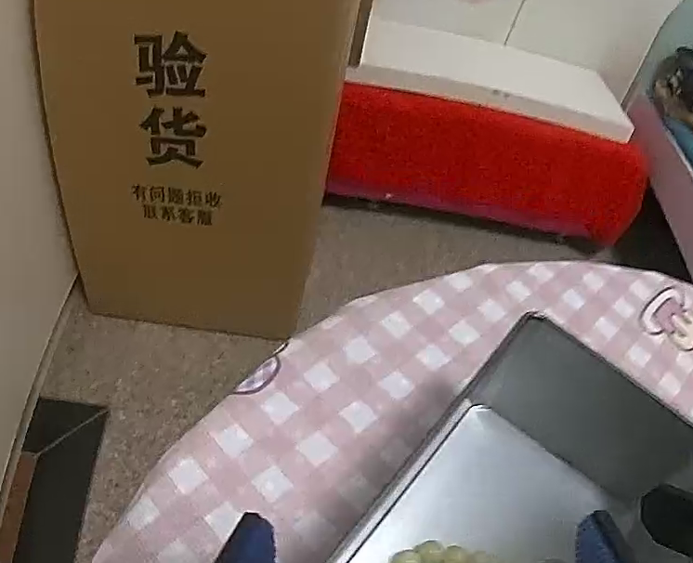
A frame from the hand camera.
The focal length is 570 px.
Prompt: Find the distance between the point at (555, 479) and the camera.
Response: Approx. 22.7 centimeters.

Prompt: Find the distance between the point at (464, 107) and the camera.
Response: Approx. 117.7 centimeters.

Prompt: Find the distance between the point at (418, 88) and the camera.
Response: Approx. 118.5 centimeters.

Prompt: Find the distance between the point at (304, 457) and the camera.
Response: Approx. 22.4 centimeters.

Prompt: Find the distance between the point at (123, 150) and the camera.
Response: Approx. 83.6 centimeters.

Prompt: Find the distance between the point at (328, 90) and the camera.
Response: Approx. 76.7 centimeters.

